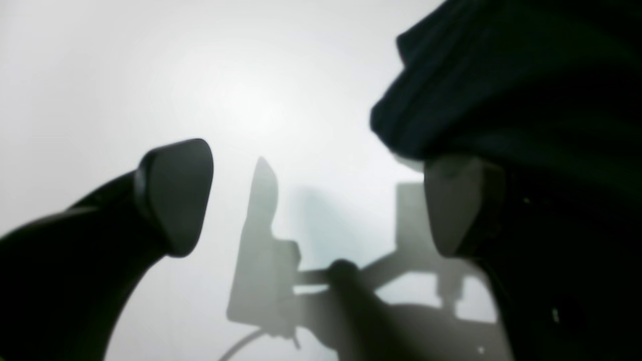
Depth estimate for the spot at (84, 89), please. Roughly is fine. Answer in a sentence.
The camera depth at the spot at (84, 89) is 7 in.
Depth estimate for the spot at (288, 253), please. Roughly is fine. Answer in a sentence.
The camera depth at the spot at (288, 253) is 5 in.
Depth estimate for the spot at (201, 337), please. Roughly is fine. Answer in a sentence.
The camera depth at the spot at (201, 337) is 6 in.
